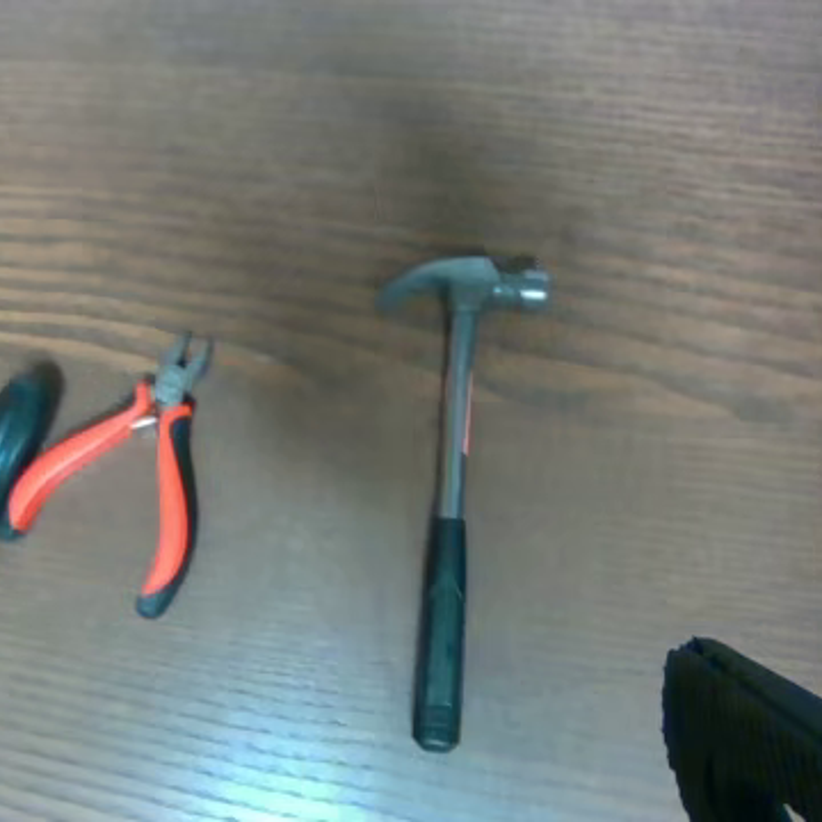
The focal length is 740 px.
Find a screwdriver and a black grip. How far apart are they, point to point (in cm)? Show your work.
Screwdriver: pixel (23, 403), depth ≈ 28.8 cm
Black grip: pixel (441, 626), depth ≈ 26.7 cm
Difference across the image ≈ 17.8 cm
Depth difference = 28.8 − 26.7 = 2.1 cm
Straight-line distance = √(difference across the image² + depth difference²) = √(17.8² + 2.1²) = 17.9 cm
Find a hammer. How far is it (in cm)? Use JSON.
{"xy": [476, 286], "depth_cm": 28.9}
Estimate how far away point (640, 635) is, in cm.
27.1
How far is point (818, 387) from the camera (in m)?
0.283
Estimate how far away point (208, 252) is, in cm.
31.4
